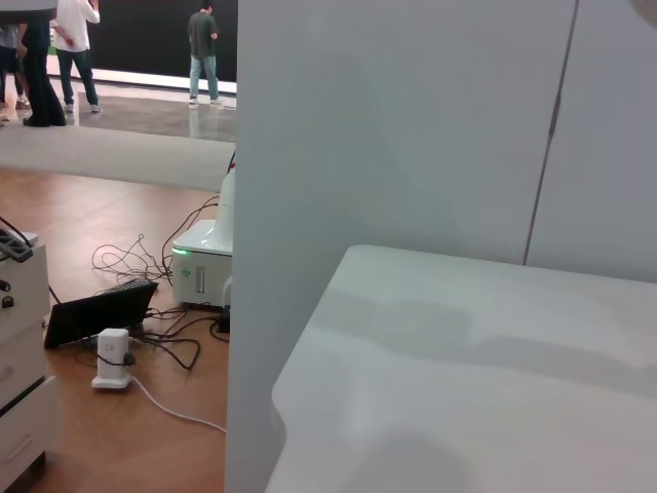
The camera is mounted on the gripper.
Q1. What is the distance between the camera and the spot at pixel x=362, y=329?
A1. 56.5cm.

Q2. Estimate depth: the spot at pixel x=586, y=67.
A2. 68.7cm.

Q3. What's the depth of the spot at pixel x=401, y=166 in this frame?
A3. 75.2cm.

